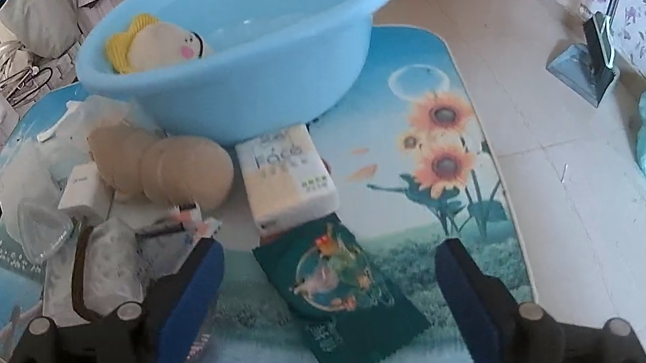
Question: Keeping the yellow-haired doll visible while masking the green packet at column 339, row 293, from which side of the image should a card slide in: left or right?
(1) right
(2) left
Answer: (1) right

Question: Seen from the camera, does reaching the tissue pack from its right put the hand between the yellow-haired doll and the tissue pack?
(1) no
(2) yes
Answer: (1) no

